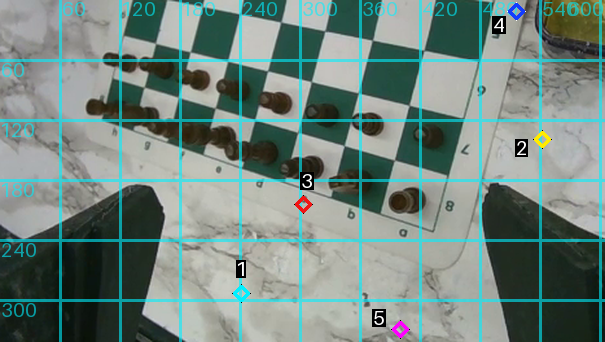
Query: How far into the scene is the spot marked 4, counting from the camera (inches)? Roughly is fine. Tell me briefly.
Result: Estimated at 13in.
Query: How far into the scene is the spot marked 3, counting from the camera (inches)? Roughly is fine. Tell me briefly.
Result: Depth: 16in.
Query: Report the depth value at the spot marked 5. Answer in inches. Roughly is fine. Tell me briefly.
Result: That's 14in.
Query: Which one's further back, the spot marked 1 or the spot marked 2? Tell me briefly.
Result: The spot marked 1, it's more distant.
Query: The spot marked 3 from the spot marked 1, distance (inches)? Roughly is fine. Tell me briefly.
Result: Just about 3in.
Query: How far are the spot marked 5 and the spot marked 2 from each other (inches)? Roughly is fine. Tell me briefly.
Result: 6in or so.
